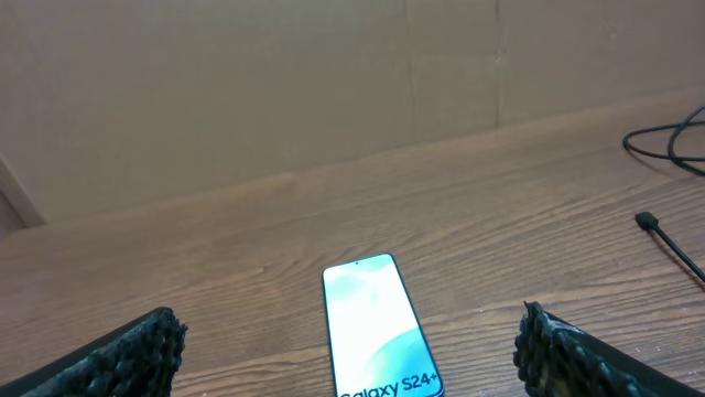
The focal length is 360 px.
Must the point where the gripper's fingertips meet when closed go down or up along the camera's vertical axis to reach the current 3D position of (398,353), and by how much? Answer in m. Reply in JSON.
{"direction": "down", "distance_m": 0.082}

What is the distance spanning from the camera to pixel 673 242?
12.75 inches

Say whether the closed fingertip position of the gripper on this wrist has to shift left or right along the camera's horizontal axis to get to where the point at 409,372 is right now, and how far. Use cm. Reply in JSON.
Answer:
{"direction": "right", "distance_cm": 4.1}

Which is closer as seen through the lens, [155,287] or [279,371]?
[279,371]

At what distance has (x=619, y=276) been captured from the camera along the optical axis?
0.30 meters

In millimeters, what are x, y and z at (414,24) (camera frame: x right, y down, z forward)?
(93, -266, 543)

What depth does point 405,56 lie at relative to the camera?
563 millimetres

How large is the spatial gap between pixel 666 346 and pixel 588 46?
524 mm

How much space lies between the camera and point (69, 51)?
0.50 meters

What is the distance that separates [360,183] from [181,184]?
1.042 ft

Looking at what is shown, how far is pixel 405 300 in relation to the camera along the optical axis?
1.020 feet

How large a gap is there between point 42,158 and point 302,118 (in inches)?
16.58

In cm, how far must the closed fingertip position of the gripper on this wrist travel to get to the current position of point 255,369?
23.4

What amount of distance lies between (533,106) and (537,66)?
2.63 inches

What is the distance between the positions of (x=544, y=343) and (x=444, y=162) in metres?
0.48

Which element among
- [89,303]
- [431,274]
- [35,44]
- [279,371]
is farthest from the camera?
[35,44]

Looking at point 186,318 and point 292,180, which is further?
point 292,180

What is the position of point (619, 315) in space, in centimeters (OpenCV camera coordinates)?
(20.3, 8.9, 27.0)

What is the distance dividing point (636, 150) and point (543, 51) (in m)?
0.22

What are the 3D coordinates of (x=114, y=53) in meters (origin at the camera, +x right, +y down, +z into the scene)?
(-0.346, -0.210, 0.512)

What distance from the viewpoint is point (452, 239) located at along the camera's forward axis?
0.38m

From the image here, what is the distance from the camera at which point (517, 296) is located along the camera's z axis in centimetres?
30.4

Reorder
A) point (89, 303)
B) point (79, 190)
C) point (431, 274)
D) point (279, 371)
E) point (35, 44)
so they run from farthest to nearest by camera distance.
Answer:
point (79, 190) > point (35, 44) > point (89, 303) > point (431, 274) > point (279, 371)

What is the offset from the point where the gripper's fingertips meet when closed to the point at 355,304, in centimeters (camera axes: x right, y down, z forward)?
(0.2, 6.0, 22.4)

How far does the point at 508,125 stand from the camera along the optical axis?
62.6 cm

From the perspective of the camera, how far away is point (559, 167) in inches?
18.63

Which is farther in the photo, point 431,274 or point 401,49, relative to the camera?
point 401,49
